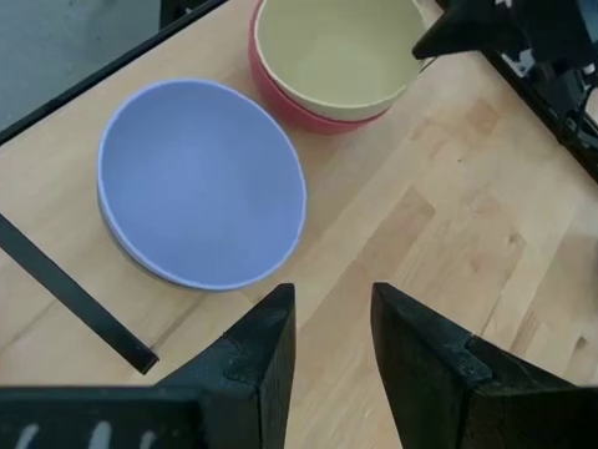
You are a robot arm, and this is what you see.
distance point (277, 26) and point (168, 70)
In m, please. I get 0.112 m.
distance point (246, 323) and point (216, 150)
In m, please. I get 0.265 m.
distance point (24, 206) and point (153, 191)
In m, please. I get 0.111 m.
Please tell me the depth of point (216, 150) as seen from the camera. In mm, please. Its depth is about 324 mm.
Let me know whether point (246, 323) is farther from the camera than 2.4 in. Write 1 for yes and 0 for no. 1
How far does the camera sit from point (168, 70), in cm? I'd say 38.4 cm.
